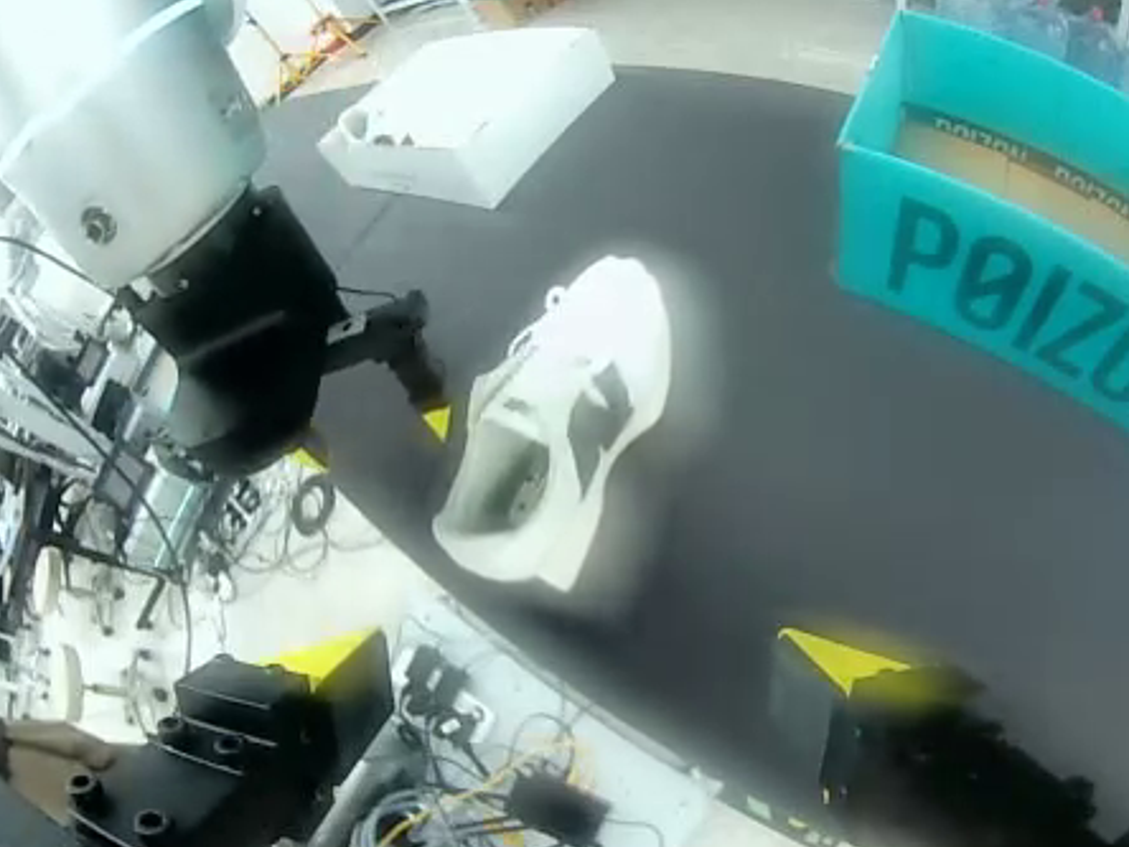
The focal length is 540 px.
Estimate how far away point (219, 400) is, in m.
0.175
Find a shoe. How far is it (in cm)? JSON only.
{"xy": [558, 426], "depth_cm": 35.2}
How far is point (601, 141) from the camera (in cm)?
59.6
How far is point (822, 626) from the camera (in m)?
0.337
